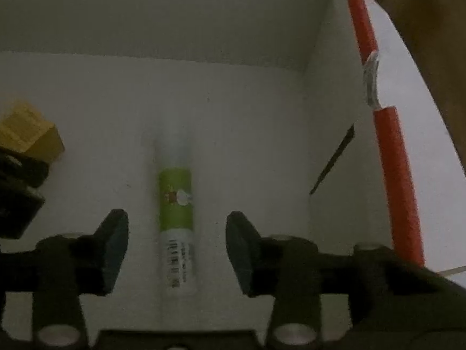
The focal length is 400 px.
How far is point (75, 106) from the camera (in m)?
0.274
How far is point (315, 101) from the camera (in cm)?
24.7
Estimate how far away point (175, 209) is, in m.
0.215
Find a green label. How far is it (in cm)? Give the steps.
Location: (176, 180)
Edges: (174, 168), (176, 228)
Apparent size = √((176 - 174)² + (228 - 168)²) = 60 px
Real size ≈ 3.4 cm
Distance from the camera = focal length × real size / apparent size = 400 × 3.4 / 60 = 22.7 cm
